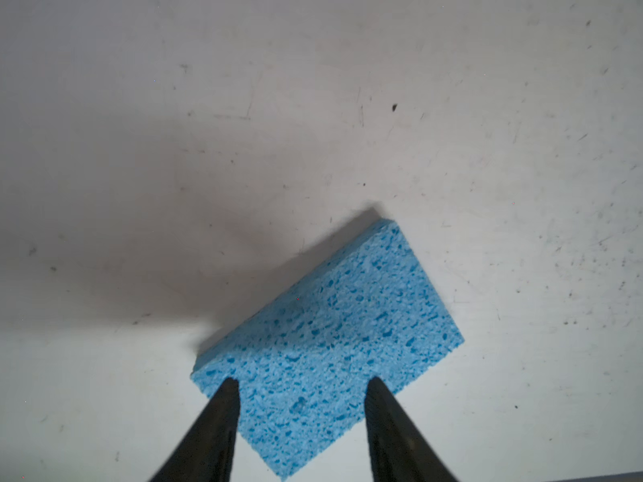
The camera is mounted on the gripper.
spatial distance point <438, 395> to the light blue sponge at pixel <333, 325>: 91 mm
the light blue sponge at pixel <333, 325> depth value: 135 mm
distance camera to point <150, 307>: 130 mm
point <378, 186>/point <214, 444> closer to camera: point <214, 444>
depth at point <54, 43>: 103 mm
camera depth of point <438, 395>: 174 mm
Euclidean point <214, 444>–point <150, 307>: 86 mm
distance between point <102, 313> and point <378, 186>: 150 mm
